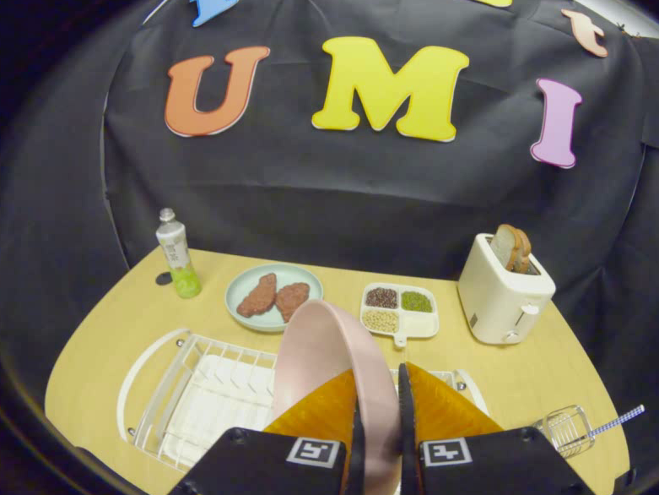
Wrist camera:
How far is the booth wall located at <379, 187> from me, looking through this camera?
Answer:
Roughly 66 centimeters
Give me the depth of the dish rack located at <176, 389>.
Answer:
Roughly 32 centimeters
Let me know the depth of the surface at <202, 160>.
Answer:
Roughly 67 centimeters
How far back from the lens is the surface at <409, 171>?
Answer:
Roughly 63 centimeters
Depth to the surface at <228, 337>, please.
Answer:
Roughly 46 centimeters
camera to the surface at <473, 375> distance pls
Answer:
Roughly 37 centimeters
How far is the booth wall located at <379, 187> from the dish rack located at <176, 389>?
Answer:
Roughly 66 centimeters
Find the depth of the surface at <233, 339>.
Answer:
Roughly 46 centimeters
